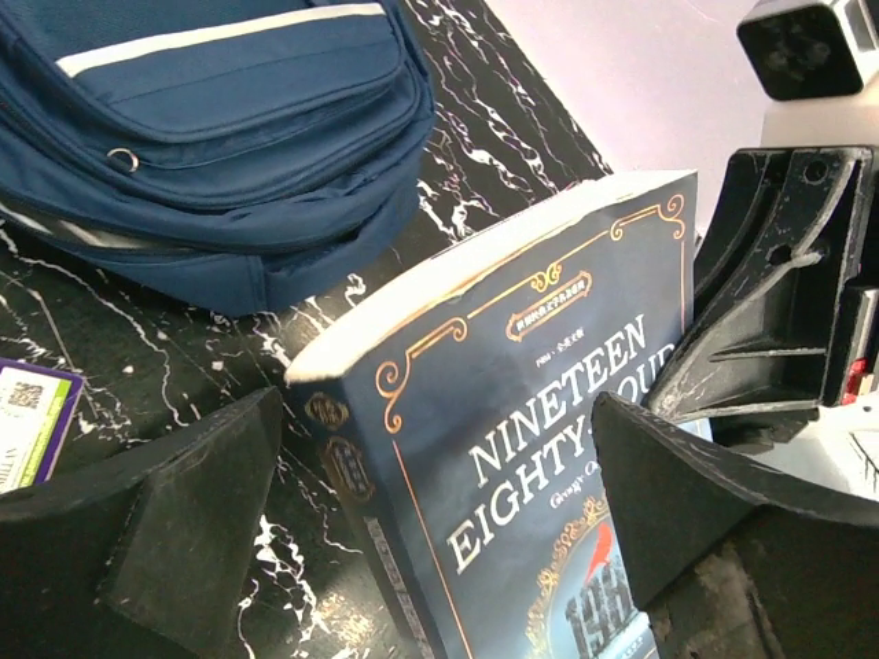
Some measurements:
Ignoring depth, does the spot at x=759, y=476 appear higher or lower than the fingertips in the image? Lower
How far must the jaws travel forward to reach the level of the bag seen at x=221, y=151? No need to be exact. Approx. 18 centimetres
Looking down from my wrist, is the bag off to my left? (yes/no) Yes
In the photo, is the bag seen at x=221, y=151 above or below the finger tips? Above
